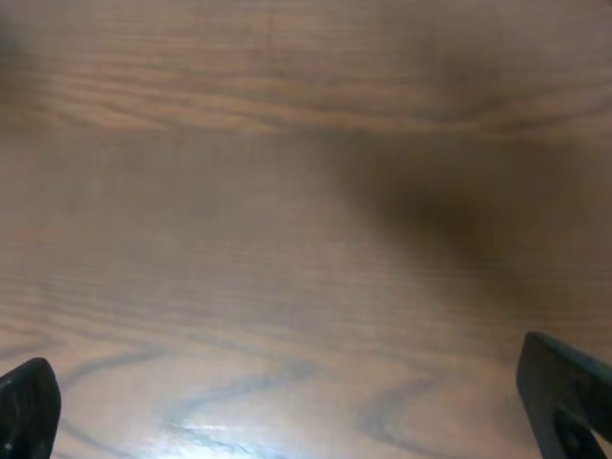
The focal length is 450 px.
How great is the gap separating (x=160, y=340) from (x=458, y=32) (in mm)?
345

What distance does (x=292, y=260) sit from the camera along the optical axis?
1.113ft

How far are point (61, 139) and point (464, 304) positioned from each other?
35.1cm

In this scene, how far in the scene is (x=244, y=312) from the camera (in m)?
0.331

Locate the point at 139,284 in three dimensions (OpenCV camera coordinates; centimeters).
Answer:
(-12.8, 4.3, 33.9)

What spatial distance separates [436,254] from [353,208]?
2.72 inches

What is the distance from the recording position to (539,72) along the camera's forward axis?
369mm

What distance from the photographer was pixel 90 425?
12.37 inches

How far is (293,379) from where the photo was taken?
1.043ft

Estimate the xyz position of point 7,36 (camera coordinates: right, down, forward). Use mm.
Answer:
(-283, -183, 402)

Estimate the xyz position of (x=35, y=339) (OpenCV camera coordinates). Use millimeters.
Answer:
(-208, 84, 331)

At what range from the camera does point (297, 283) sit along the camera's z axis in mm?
335

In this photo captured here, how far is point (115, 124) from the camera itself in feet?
1.228

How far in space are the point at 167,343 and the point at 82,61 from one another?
0.869ft

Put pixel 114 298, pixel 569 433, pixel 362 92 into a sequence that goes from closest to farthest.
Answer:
pixel 569 433
pixel 114 298
pixel 362 92

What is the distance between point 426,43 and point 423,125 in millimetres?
75

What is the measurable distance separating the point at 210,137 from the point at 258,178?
0.055 meters

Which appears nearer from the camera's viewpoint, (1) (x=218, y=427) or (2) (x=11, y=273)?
(1) (x=218, y=427)

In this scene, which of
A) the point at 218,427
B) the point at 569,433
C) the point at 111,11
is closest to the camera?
the point at 569,433

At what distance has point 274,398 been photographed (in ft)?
1.033

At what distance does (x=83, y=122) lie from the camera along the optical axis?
376mm

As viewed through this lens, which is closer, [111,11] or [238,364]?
[238,364]
